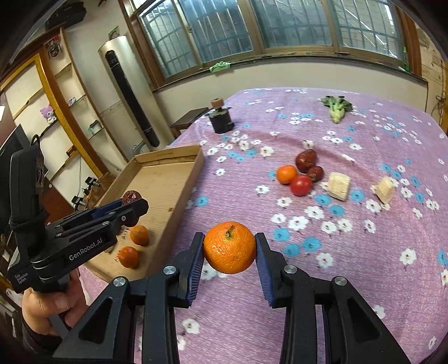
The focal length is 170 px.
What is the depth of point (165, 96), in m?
1.744
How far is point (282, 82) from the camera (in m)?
1.103
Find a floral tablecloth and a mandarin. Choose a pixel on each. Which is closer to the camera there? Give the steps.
Floral tablecloth: at (364, 280), depth: about 12.8 cm
Mandarin: at (229, 251), depth: about 9.8 cm
Comparison: 9.8 < 12.8
Closer to the camera: mandarin
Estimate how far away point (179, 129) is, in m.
1.539
